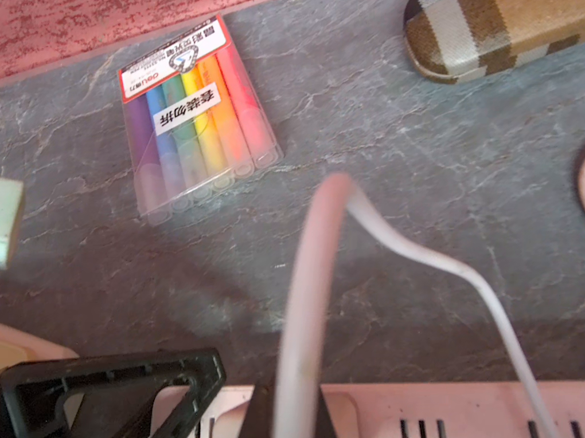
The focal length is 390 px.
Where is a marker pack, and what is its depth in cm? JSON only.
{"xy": [201, 137], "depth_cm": 25.6}
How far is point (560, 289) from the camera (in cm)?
17.2
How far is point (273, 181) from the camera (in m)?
0.242
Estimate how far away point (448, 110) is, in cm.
22.7
